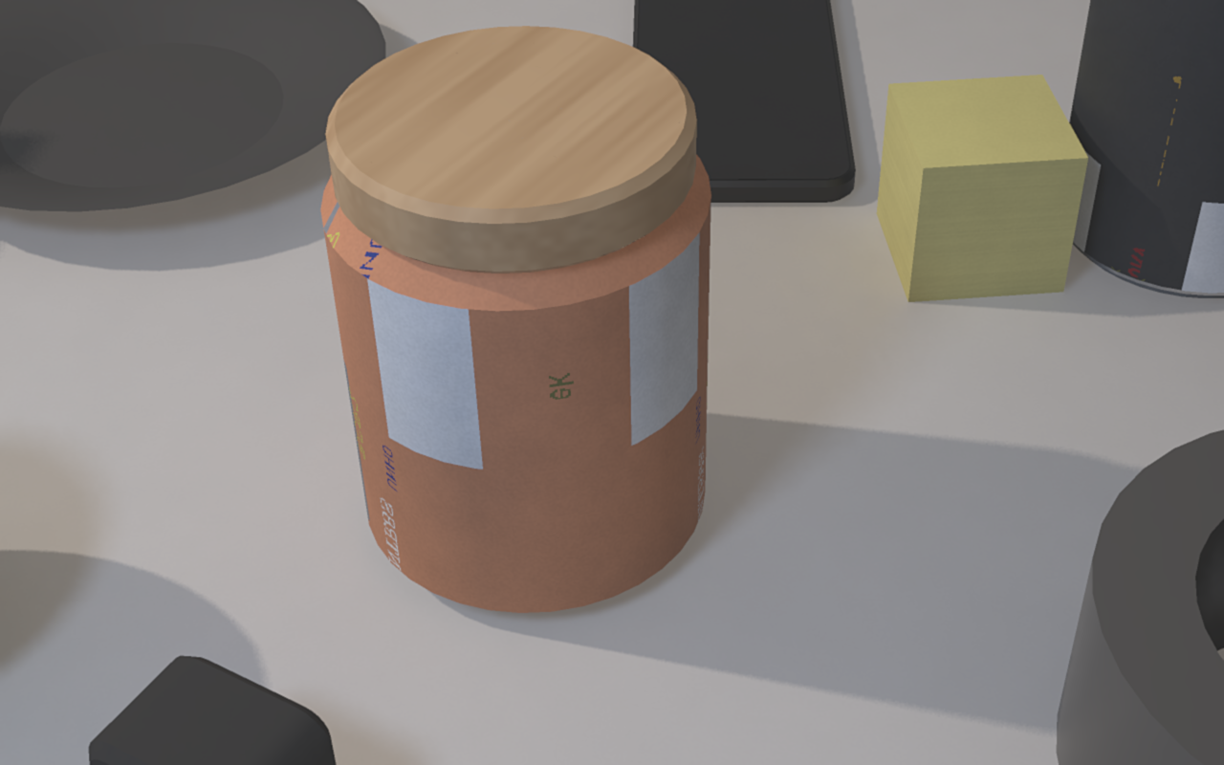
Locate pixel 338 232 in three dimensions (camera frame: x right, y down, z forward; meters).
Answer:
(-0.055, -0.030, 0.349)

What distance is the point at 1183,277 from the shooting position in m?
0.472

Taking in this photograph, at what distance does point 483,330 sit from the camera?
1.099 ft

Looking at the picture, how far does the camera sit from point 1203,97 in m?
0.438

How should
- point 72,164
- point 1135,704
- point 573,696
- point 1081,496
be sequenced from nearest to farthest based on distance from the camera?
point 1135,704
point 573,696
point 1081,496
point 72,164

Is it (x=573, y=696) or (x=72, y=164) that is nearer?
(x=573, y=696)

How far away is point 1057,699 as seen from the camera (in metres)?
0.371

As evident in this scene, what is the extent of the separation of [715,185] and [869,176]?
0.166ft

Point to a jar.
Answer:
[523,312]

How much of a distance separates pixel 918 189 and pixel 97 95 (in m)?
0.278

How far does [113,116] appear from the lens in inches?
22.00

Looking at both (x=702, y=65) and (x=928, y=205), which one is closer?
(x=928, y=205)

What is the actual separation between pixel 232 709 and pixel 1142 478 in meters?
0.187

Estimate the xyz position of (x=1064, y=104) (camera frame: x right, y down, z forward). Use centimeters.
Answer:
(14.7, -9.0, 56.1)

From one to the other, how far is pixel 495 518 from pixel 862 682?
3.45 inches

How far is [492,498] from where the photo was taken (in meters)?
0.364

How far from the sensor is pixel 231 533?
41.6cm

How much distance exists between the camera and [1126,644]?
1.049ft
